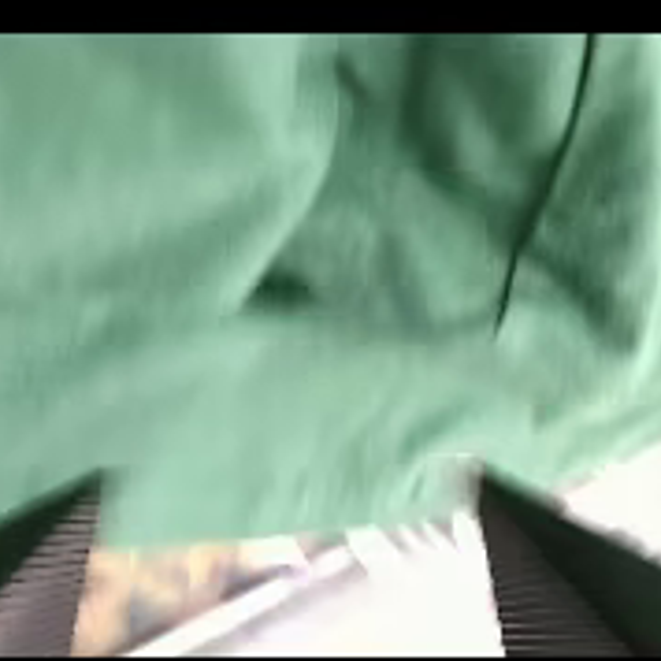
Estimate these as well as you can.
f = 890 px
Q1. How do point [384, 417] and point [9, 469] compare, which is closer to the camera?
A1. point [9, 469]

Q2. How far would I have to move to get from point [384, 417] to point [246, 321] in a straight line (millimetres)?
A2. 77 mm

Q3. Could you estimate how far point [284, 480] is from the camera (millimetres)?
A3. 278 mm

